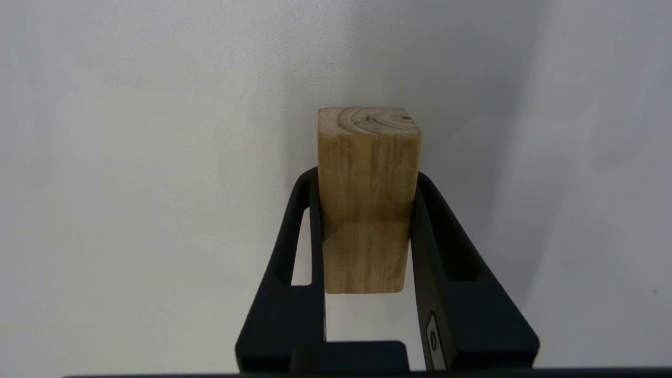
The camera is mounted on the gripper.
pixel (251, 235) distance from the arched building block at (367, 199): 7.1cm
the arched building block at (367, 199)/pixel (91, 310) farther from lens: Pixel (91, 310)
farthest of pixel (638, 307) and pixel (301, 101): Pixel (638, 307)
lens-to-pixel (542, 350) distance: 16.8cm
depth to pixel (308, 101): 12.5cm
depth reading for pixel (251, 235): 15.2cm
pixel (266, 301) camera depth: 7.2cm
